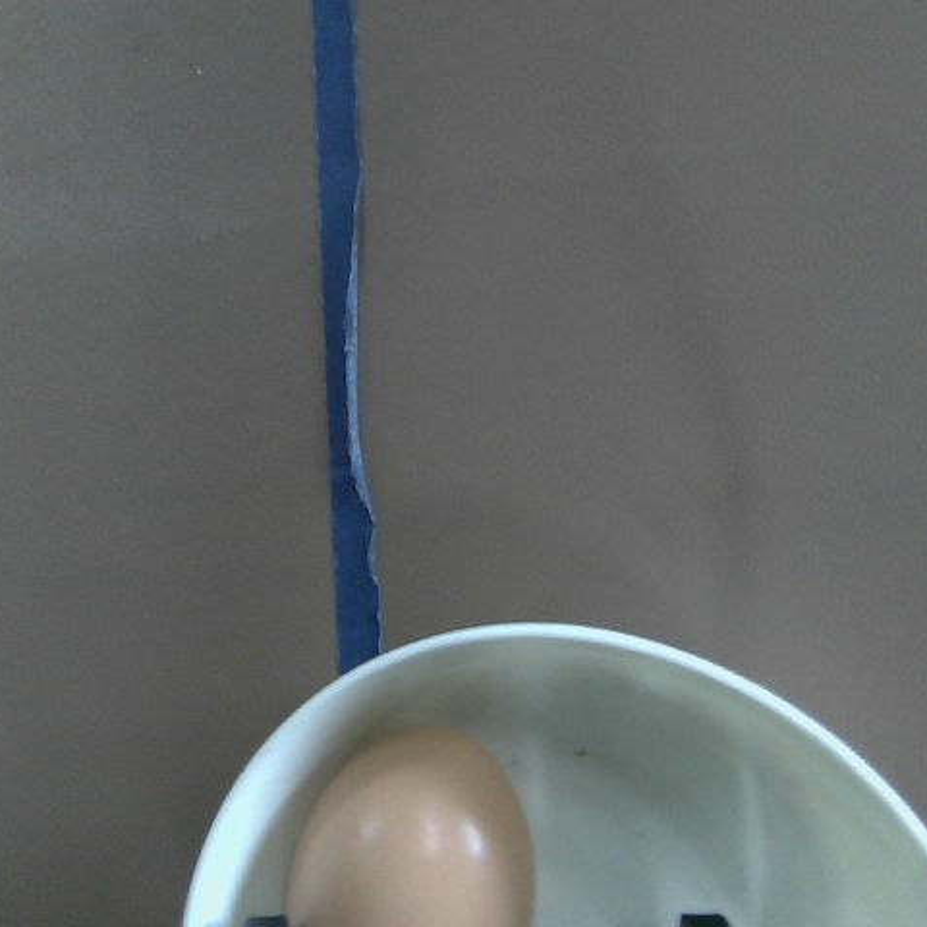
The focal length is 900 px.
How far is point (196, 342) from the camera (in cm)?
20.5
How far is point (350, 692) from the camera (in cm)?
14.2
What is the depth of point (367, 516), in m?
0.19
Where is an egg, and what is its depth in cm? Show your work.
Position in the image: (416, 835)
Opposite edges: (306, 826), (526, 826)
Span in the image = 526 - 306 = 220 px
Actual span: about 3.8 cm
Distance from the camera = focal length * actual span / span in the image = 900 * 3.8 / 220 = 15.5 cm
